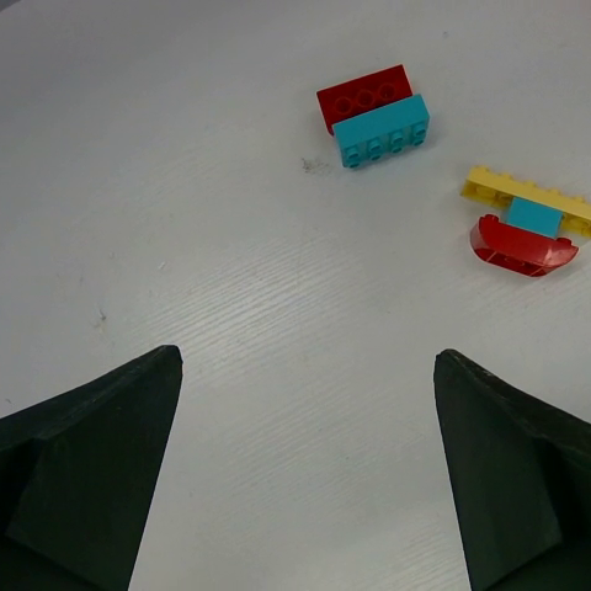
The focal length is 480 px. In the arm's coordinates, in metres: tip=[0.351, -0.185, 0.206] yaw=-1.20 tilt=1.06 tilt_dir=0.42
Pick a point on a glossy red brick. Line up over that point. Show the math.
Glossy red brick: pixel (349, 99)
Where the gripper would land: (337, 375)
Error right in the image ≈ 0.011 m
Error up in the image ≈ 0.190 m
Image right, in the arm's axes = (cos(yaw), sin(yaw)) = (cos(-1.20), sin(-1.20)) = (0.362, -0.932)
Image up, in the arm's axes = (-sin(yaw), cos(yaw)) = (0.932, 0.362)
Move = error right × image right + error up × image up = 0.011 × (0.362, -0.932) + 0.190 × (0.932, 0.362) = (0.181, 0.059) m
Goal = tip + move = (0.351, -0.185) + (0.181, 0.059) = (0.532, -0.126) m
Distance to move = √(0.181² + 0.059²) = 0.190 m
Lined up to begin with (within 0.02 m)? 0.190 ≥ 0.02, so no
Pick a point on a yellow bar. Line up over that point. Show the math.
Yellow bar: pixel (494, 190)
Where the gripper would land: (337, 375)
Error right in the image ≈ 0.104 m
Error up in the image ≈ 0.117 m
Image right, in the arm's axes = (cos(yaw), sin(yaw)) = (cos(-1.20), sin(-1.20)) = (0.362, -0.932)
Image up, in the arm's axes = (-sin(yaw), cos(yaw)) = (0.932, 0.362)
Move = error right × image right + error up × image up = 0.104 × (0.362, -0.932) + 0.117 × (0.932, 0.362) = (0.147, -0.055) m
Goal = tip + move = (0.351, -0.185) + (0.147, -0.055) = (0.498, -0.240) m
Distance to move = √(0.147² + (-0.055)²) = 0.157 m
Lined up to begin with (within 0.02 m)? 0.157 ≥ 0.02, so no
